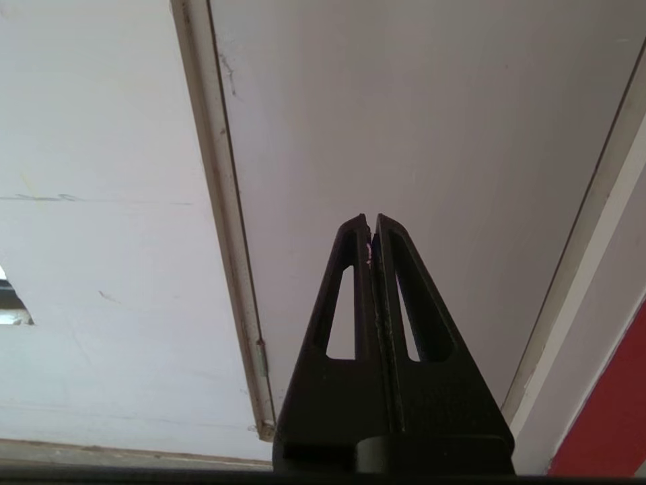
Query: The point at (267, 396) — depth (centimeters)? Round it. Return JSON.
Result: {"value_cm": 98}
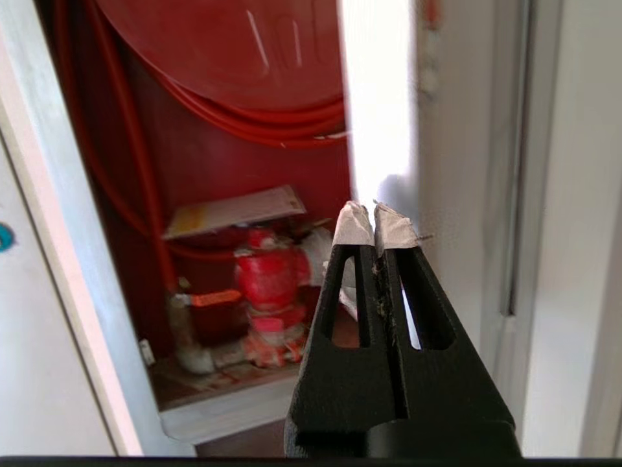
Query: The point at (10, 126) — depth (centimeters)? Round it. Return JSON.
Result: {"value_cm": 65}
